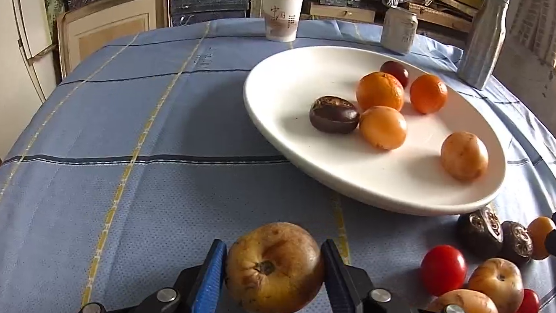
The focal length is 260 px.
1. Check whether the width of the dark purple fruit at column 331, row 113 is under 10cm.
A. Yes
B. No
A. Yes
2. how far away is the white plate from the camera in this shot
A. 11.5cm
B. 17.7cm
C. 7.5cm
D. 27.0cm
B. 17.7cm
